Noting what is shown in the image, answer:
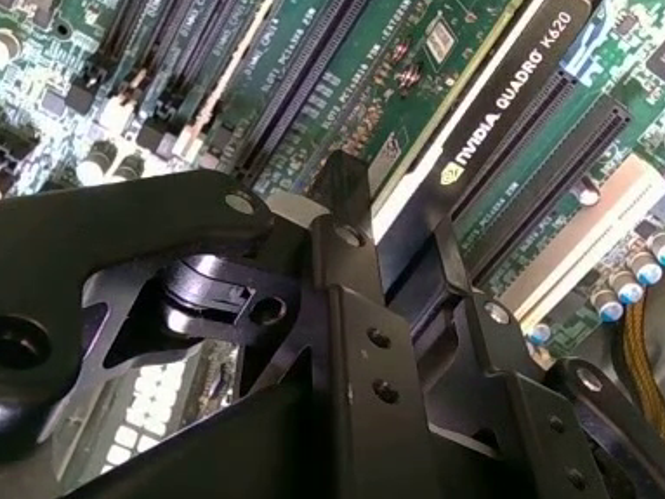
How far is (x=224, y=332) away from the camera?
11.2 centimetres

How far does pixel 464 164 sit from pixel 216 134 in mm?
91

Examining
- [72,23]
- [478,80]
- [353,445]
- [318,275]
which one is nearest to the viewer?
[353,445]

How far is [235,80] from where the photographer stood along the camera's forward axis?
19.7 centimetres

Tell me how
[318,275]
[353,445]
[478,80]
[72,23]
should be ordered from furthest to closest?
1. [72,23]
2. [478,80]
3. [318,275]
4. [353,445]

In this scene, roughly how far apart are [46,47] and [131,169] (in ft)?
0.134

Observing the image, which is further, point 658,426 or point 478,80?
point 658,426

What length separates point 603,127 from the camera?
192 millimetres

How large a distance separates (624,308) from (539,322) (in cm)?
3.1

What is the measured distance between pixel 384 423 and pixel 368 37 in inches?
5.35

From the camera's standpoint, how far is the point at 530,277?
0.222 meters

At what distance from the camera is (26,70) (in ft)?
0.648

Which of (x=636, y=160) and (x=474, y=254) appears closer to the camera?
(x=636, y=160)

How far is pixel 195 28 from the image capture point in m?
0.189

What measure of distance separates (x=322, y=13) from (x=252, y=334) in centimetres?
10.6

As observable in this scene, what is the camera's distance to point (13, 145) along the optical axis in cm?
20.4

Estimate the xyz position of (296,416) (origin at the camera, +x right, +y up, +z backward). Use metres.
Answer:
(-0.004, -0.020, -0.082)

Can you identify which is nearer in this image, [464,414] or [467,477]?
[467,477]

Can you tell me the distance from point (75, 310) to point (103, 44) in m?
0.136

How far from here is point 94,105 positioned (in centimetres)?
20.0

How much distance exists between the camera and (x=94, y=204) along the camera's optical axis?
0.301ft

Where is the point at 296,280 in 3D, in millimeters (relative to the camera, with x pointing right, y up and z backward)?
(-6, -5, -111)

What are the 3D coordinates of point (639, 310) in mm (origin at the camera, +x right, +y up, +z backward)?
(105, -21, -231)
